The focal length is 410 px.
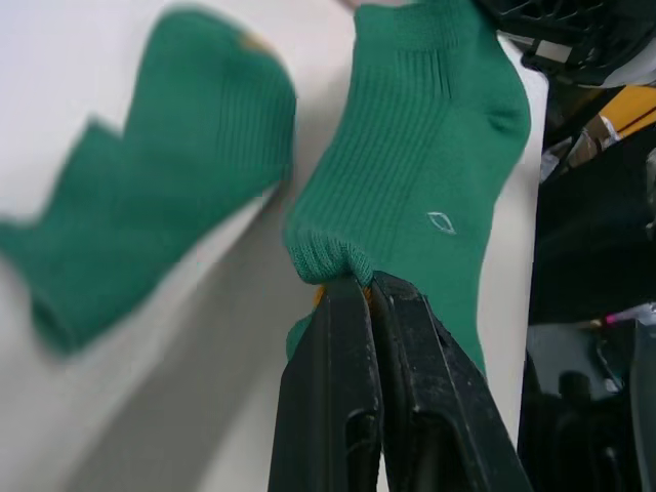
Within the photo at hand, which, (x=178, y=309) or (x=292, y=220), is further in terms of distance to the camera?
(x=178, y=309)

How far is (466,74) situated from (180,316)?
15.8 centimetres

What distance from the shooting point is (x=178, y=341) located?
0.510ft

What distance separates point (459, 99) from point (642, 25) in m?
0.071

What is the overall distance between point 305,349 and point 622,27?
0.185m

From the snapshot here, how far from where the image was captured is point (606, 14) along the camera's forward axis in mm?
160

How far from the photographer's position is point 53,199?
0.150m

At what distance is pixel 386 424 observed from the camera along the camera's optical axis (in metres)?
0.063

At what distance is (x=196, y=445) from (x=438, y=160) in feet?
0.457

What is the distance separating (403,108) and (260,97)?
8.8 centimetres

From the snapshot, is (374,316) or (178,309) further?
(178,309)

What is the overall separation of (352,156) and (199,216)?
76 mm

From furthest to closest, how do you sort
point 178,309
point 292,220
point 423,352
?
point 178,309 → point 292,220 → point 423,352

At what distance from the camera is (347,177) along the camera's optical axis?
0.138 metres

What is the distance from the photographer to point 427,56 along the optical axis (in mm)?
169

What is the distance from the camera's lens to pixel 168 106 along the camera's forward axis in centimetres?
19.0

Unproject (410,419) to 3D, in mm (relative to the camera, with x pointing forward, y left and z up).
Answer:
(57, -12, -25)

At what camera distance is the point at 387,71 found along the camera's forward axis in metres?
0.160

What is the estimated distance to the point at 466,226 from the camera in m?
0.162

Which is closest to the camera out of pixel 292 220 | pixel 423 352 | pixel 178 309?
pixel 423 352

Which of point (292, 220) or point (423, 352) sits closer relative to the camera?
point (423, 352)

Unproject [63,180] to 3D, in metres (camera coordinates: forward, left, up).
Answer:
(0.155, 0.102, 0.025)

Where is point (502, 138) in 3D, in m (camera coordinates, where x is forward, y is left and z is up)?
(0.191, -0.084, 0.051)
